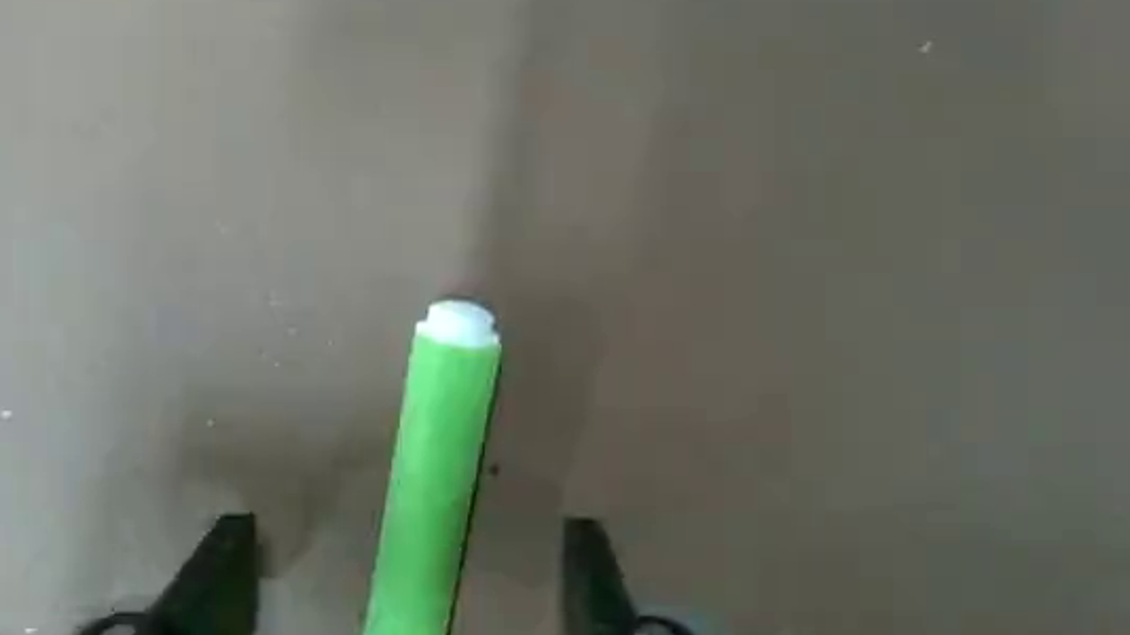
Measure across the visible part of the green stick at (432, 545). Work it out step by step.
Physical size: about 1.6 cm
Endpoints: (379, 536), (467, 551)
Size in the image = sqrt((467 - 379)^2 + (551 - 536)^2) = 89 px
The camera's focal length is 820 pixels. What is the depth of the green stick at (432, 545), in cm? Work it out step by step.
Depth = focal length * physical size / size in the image = 820 * 1.6 / 89 = 14.7 cm
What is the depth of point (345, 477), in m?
0.149
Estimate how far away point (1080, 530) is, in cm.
14.8
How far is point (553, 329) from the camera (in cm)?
14.5
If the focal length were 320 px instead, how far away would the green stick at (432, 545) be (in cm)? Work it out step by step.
Depth = focal length * physical size / size in the image = 320 * 1.6 / 89 = 5.8 cm
